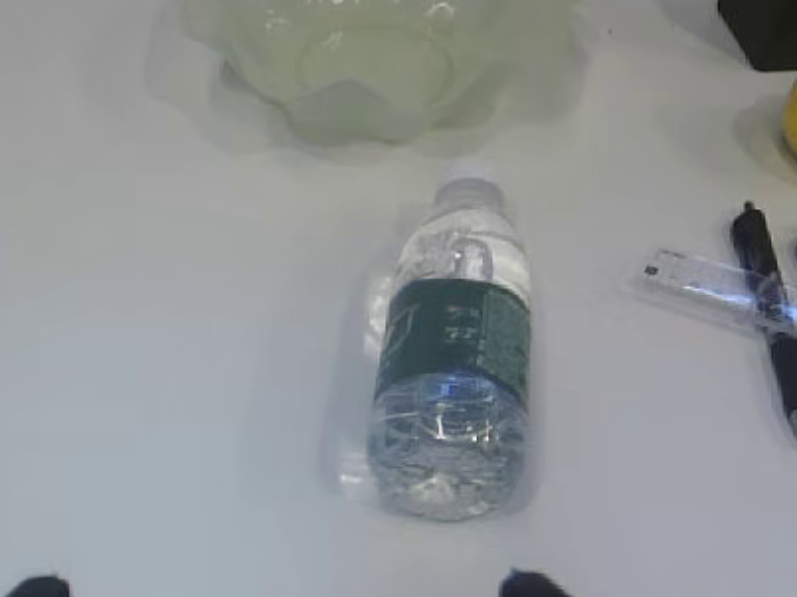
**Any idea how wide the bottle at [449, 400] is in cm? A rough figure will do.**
I'd say 6 cm.

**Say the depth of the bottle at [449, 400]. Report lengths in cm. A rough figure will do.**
Roughly 36 cm from the viewpoint.

